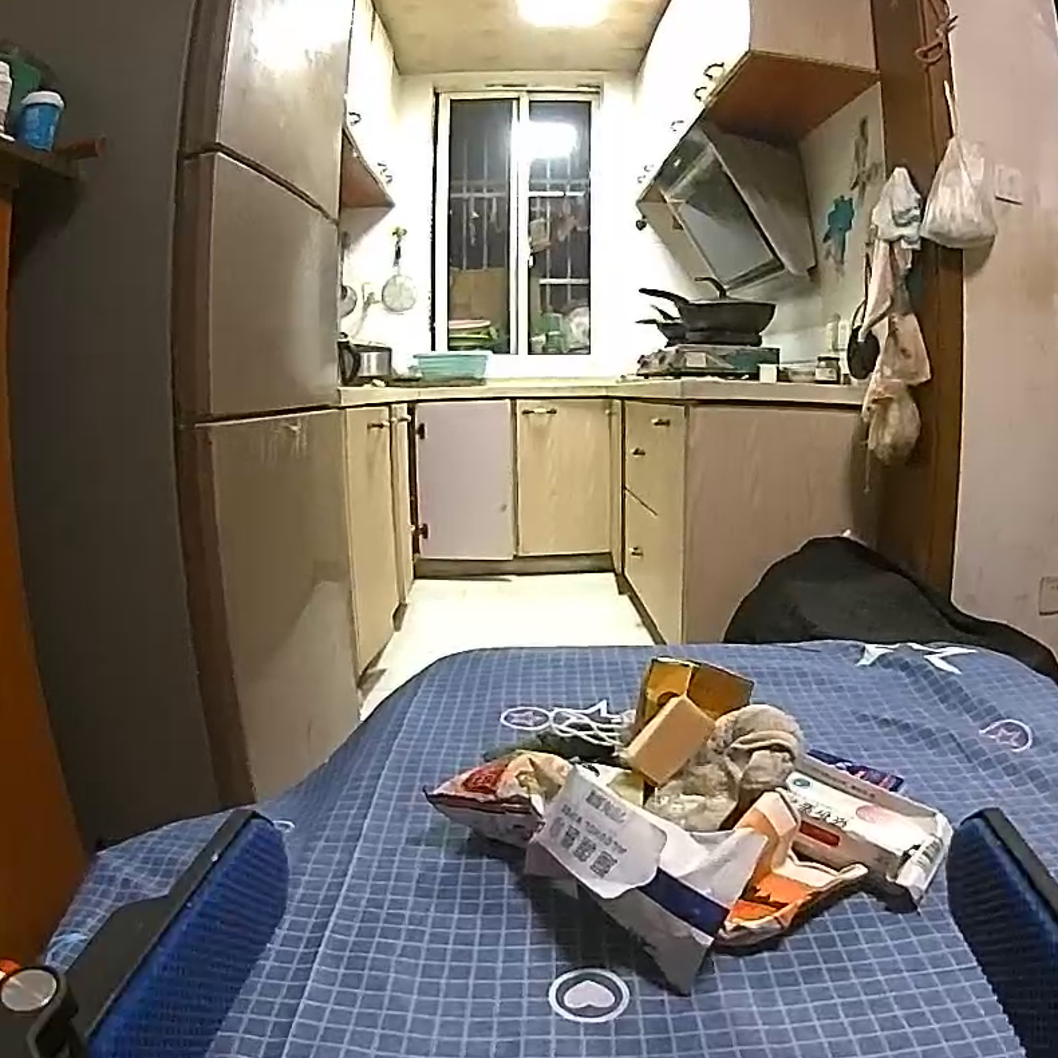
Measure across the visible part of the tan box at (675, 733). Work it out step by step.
Physical size ≈ 5.5 cm
Edges: (637, 775), (699, 707)
Size in the image = √((699 − 637)² + (775 − 707)²) = 92 px
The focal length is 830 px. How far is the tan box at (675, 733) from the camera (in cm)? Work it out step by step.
Depth = focal length × physical size / size in the image = 830 × 5.5 / 92 = 49.6 cm
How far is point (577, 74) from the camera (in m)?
3.345
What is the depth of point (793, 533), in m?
2.006
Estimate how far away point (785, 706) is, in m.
0.669
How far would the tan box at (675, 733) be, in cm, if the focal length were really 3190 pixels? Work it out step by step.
Depth = focal length × physical size / size in the image = 3190 × 5.5 / 92 = 190.7 cm
